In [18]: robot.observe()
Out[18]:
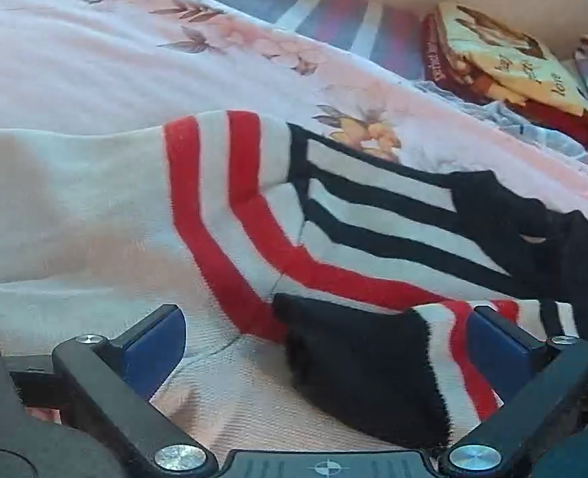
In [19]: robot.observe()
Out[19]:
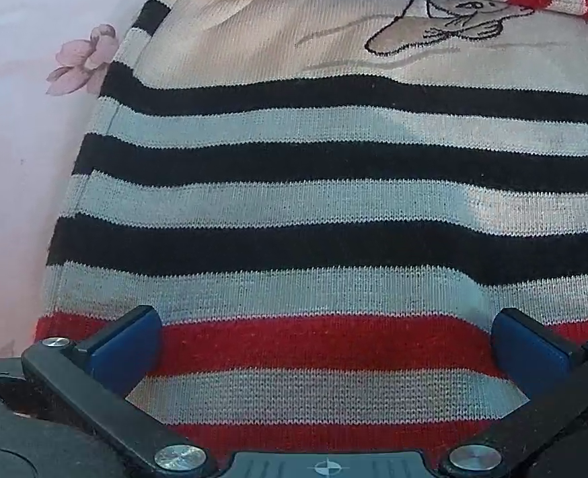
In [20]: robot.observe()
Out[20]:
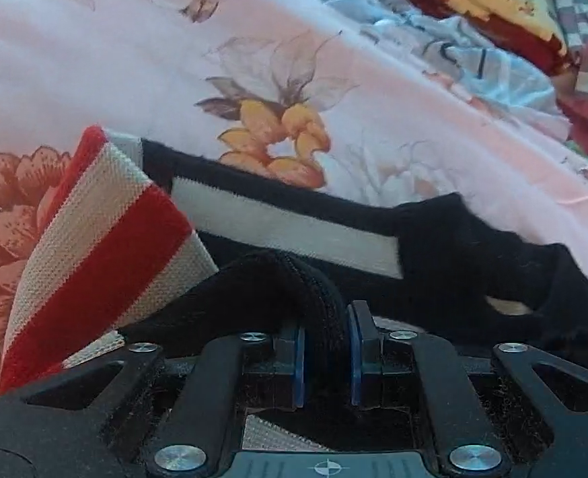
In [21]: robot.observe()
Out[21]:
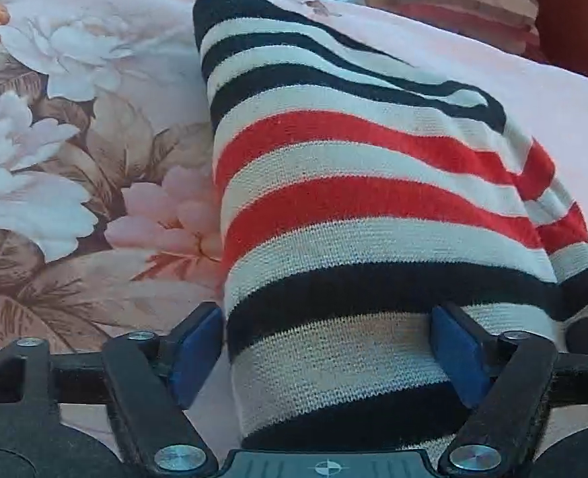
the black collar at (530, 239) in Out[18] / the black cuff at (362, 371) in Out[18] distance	0.191m
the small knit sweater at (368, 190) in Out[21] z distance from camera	0.168m
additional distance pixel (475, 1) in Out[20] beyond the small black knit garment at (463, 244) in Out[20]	0.734m
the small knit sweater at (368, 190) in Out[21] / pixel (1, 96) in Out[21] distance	0.194m
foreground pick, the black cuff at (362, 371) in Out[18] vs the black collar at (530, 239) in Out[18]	the black cuff
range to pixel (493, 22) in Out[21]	1.161m
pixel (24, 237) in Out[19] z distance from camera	0.175m
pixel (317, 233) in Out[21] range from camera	0.157m
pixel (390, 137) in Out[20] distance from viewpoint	0.272m
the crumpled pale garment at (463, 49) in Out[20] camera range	0.781m
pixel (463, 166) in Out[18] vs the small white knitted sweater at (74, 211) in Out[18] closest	the small white knitted sweater at (74, 211) in Out[18]
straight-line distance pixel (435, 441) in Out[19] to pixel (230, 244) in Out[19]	0.085m
